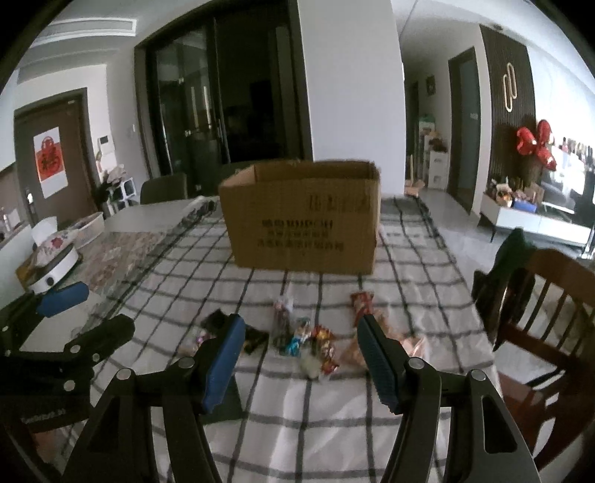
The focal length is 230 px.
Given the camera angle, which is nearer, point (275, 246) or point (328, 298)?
point (328, 298)

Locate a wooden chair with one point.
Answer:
(547, 308)

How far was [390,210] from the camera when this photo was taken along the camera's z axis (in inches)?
21.80

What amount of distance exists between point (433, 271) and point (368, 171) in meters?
0.209

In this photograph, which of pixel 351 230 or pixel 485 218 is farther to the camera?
pixel 485 218

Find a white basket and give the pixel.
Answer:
[87,230]

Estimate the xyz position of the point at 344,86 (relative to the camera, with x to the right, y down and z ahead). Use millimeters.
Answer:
(257, -1007, 1076)

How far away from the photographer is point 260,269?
385 millimetres

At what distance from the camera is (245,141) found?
1.567m

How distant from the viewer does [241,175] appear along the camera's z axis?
15.08 inches

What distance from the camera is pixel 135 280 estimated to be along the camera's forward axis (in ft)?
1.275

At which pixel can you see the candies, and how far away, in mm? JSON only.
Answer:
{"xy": [325, 352], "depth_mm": 224}

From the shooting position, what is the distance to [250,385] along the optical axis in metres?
0.209

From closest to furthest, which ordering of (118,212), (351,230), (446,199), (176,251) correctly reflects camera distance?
(351,230), (176,251), (118,212), (446,199)

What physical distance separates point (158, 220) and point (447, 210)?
2.814 m

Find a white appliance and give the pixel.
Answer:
[51, 271]

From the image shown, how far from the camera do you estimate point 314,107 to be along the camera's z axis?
1189mm

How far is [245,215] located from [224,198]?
4.2 cm

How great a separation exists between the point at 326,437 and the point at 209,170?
1953 mm

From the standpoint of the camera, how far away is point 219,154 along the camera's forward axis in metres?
1.614

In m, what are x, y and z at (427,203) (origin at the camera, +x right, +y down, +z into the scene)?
(1.591, -0.661, 2.524)
